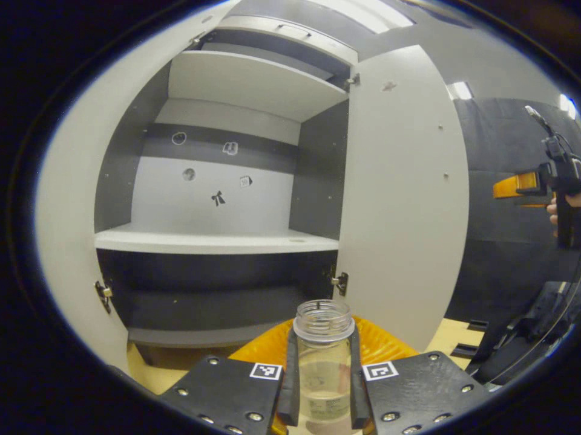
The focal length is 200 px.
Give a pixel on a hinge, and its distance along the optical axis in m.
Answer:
[342, 281], 0.376 m

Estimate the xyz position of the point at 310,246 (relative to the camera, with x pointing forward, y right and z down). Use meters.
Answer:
(0.364, 0.038, 0.064)

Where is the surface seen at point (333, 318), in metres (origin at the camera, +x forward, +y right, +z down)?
(0.106, 0.026, 0.073)

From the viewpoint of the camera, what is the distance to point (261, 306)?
0.437 m

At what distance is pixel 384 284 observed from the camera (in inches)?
11.48

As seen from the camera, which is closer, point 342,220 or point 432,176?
point 432,176

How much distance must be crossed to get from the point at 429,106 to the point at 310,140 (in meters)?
0.406

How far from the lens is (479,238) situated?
0.554 meters

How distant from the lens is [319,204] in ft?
1.686

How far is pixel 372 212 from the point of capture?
33.6cm

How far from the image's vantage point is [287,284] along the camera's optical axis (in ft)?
1.932

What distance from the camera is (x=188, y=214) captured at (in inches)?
20.07

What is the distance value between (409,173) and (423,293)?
22.4 cm

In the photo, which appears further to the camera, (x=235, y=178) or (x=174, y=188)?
(x=235, y=178)

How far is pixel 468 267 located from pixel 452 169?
0.781 metres

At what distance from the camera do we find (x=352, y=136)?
1.308ft

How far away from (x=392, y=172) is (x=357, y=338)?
0.304 m

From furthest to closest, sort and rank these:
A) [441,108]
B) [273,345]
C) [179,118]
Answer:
[179,118]
[441,108]
[273,345]
